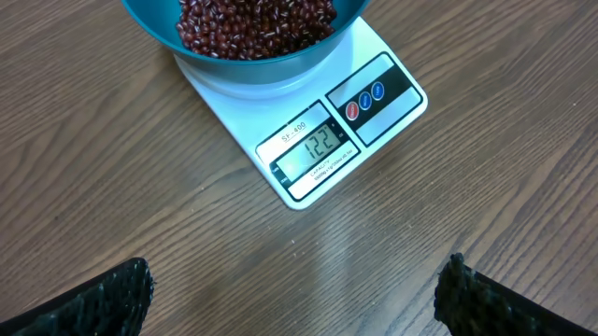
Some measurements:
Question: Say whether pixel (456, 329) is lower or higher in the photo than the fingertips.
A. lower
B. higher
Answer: A. lower

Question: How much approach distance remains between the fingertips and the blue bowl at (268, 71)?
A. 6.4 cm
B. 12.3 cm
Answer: B. 12.3 cm

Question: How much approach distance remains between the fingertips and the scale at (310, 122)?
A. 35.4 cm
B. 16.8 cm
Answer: B. 16.8 cm

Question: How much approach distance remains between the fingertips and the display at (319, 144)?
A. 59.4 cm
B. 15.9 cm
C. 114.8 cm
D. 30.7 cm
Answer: B. 15.9 cm

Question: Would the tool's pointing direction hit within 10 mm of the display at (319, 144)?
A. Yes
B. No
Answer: B. No

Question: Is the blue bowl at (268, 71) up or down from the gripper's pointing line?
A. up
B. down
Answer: A. up

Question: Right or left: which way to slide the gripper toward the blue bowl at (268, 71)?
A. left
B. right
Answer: A. left

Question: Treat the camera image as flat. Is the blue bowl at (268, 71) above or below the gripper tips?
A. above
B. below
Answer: A. above

